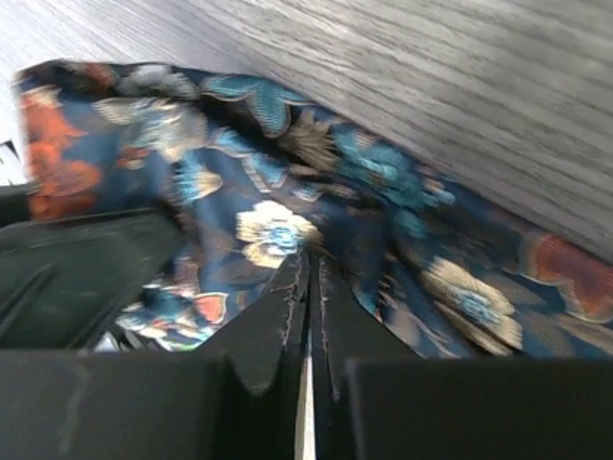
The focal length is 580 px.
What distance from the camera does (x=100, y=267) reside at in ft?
0.529

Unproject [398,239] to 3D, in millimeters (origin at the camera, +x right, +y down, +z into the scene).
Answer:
(21, 2, 135)

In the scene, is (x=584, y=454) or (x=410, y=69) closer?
(x=584, y=454)

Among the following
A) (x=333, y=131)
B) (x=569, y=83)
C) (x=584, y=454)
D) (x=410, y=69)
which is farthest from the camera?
(x=333, y=131)

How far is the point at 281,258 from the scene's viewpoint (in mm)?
147

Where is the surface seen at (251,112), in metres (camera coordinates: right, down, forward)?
(-0.014, -0.031, 0.151)

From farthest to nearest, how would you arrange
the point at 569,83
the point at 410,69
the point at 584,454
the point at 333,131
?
1. the point at 333,131
2. the point at 410,69
3. the point at 569,83
4. the point at 584,454

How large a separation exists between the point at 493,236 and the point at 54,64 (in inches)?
4.91

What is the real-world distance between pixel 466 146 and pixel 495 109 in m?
0.012

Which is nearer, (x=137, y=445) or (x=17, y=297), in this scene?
(x=137, y=445)

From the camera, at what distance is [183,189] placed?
158 millimetres

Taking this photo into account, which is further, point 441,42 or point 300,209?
point 300,209

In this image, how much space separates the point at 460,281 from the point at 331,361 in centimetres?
5.5

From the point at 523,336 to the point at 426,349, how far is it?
2.6cm

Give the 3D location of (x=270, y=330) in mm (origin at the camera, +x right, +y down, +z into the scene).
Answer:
(-6, 16, 93)

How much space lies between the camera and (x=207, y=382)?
0.036 metres

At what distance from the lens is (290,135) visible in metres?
0.148

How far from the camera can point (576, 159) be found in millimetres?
97

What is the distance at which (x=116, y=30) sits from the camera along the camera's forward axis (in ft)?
0.713

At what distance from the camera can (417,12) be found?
0.107 m

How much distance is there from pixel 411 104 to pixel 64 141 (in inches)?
3.59

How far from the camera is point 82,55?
260 millimetres

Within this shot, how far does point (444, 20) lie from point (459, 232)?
0.141 feet
